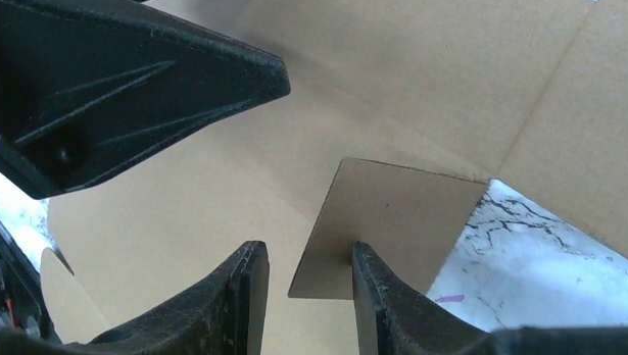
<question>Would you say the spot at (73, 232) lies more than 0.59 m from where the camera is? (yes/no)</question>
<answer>No.</answer>
